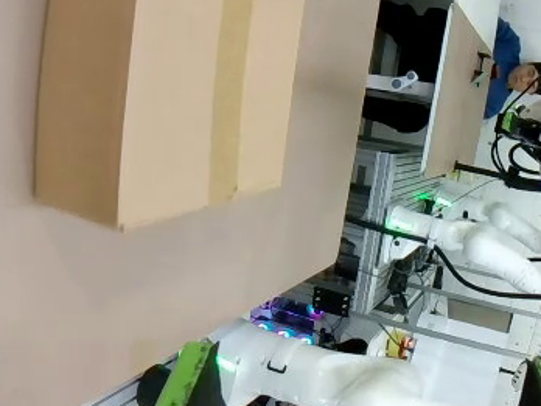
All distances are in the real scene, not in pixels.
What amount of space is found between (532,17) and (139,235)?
3.460 meters

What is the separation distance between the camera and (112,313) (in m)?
0.570

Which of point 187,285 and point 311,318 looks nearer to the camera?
point 187,285

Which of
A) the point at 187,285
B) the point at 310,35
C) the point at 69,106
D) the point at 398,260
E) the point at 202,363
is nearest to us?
the point at 202,363

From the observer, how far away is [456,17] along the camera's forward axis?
1.780 meters

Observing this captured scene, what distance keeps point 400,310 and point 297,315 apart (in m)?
0.494

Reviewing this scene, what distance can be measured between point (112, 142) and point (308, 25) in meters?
0.506

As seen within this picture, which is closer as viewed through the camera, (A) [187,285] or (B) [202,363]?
(B) [202,363]

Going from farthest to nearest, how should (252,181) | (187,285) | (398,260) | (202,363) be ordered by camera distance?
(398,260), (187,285), (252,181), (202,363)

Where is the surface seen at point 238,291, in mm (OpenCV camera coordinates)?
(-46, 126, 800)

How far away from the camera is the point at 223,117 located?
1.624ft

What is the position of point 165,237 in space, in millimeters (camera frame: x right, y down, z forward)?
(-118, 38, 627)

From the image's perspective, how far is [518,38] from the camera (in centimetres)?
309.4

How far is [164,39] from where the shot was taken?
40.2 cm

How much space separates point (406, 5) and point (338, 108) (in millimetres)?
1972

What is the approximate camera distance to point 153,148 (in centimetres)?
42.1

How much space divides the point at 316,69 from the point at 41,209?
53.3 cm

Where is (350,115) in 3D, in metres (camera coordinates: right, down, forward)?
(0.146, -0.162, 1.029)

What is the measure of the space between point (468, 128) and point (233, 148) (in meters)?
1.988

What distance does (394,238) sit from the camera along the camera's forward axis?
1953mm

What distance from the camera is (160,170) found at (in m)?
0.435

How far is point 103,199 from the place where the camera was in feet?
1.339

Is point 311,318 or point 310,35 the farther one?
point 311,318
